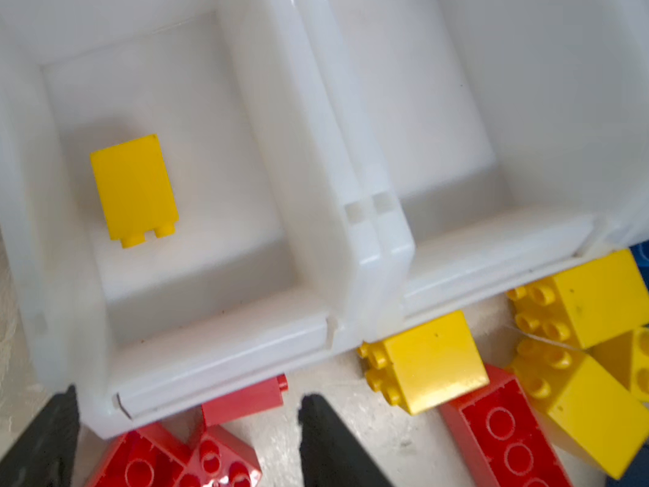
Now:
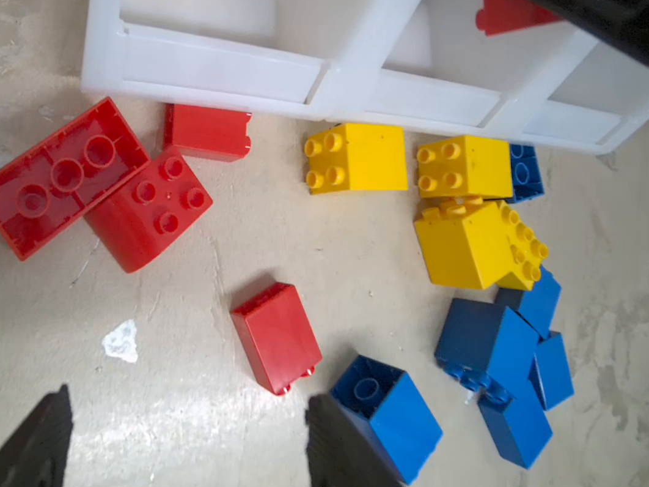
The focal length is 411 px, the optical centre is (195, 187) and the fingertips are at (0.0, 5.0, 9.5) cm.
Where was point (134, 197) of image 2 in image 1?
out of view
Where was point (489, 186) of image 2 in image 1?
[611, 324]
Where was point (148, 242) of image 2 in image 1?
out of view
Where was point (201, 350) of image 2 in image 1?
out of view
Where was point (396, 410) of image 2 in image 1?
out of view
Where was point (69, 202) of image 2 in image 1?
out of view
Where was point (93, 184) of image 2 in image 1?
out of view
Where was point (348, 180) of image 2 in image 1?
[404, 400]
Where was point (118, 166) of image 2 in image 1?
[160, 482]
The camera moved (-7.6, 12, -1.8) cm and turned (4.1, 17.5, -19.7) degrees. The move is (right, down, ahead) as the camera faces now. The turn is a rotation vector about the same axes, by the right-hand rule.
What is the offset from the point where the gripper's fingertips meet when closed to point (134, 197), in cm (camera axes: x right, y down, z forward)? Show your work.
Match in image 1: out of view, so can't triangulate
Estimated depth ≈ 17.3 cm
Right of the camera = (x - centre x) * depth / focal length = (134 - 195) * 17.3 / 411 = -2.6 cm
Down from the camera = (y - centre y) * depth / focal length = (197 - 187) * 17.3 / 411 = 0.4 cm
From the fingertips = (right, down, depth) - fingertips = (-2.6, 0.4, 17.3) - (0.0, 5.0, 9.5) = (-2.6, -4.6, 7.8) cm
Between the fingers? no
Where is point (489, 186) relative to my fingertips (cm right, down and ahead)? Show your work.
Match in image 1: (611, 324)
Lens distortion: small
Without the rotation = (611, 324) rotated by (-4.1, -17.5, 19.7) degrees = (364, 419)
Disparity in y = 419 - 186 = 233 px
Pixels from centre = 419 - 187 = 232 px
Depth = (focal length * move down - pixels from centre * move ahead) / disparity = (411 * 12 - 232 * (-1.8)) / 233 = (4932 - (-417.6)) / 233 = 5349.6 / 233 = 23.0 cm
Right of the camera ≈ 16.6 cm
Down from the camera ≈ -0.1 cm
From the fingertips = (right, down, depth) - fingertips = (16.6, -0.1, 23.0) - (0.0, 5.0, 9.5) = (16.6, -5.1, 13.5) cm
Between the fingers? no
